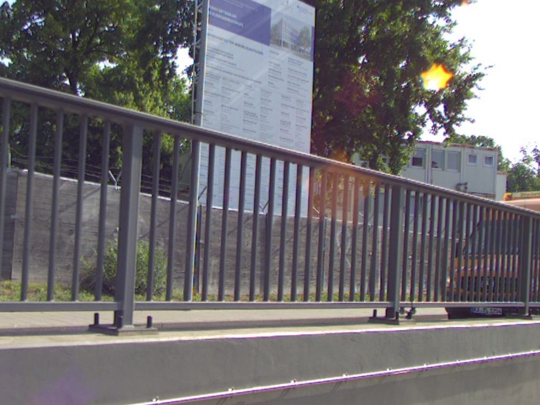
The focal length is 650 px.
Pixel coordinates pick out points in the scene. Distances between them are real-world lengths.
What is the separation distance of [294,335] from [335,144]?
26.1 metres

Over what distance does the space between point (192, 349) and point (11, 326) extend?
8.16 feet

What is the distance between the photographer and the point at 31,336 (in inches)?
312

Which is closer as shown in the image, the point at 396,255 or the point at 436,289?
the point at 396,255

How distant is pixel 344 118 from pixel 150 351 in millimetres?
21247

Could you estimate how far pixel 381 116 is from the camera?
29.5 m

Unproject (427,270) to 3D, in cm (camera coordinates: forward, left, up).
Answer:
(520, -115, -51)

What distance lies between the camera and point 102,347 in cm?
691

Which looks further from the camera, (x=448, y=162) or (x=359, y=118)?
(x=448, y=162)

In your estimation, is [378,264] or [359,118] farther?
[359,118]

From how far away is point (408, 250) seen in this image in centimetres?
498

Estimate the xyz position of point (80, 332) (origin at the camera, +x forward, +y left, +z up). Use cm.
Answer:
(864, 263, -174)

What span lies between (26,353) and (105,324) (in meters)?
2.80

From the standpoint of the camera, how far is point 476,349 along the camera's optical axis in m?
5.32

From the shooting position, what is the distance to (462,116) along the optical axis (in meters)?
31.5

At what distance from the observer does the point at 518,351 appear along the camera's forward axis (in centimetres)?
589

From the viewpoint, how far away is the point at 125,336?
27.4 feet

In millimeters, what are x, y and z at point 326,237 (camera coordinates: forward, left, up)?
(4192, -337, -212)

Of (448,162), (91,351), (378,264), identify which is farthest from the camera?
(448,162)

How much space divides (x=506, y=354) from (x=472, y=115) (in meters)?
25.0

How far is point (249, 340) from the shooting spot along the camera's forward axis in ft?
27.8

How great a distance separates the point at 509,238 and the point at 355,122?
23.8m

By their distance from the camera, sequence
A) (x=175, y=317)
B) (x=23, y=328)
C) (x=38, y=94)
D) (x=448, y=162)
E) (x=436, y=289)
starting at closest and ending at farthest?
(x=38, y=94) < (x=436, y=289) < (x=23, y=328) < (x=175, y=317) < (x=448, y=162)
